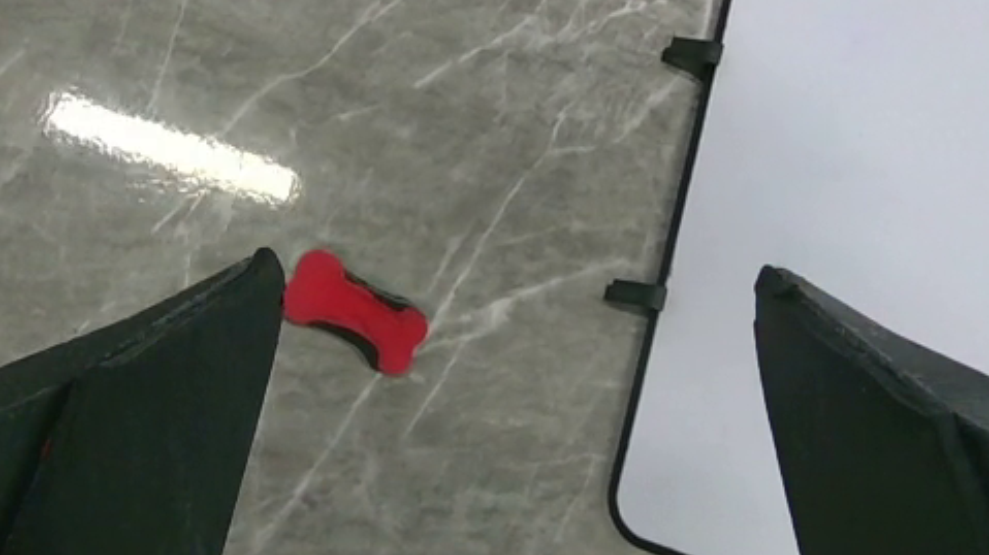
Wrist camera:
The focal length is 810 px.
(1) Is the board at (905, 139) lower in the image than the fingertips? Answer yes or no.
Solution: No
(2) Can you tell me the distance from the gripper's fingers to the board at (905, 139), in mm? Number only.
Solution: 346
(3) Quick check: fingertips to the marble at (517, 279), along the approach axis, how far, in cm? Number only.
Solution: 16.5
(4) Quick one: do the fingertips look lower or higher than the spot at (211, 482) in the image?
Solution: Higher
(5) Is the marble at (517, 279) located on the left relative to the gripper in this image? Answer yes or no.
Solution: Yes
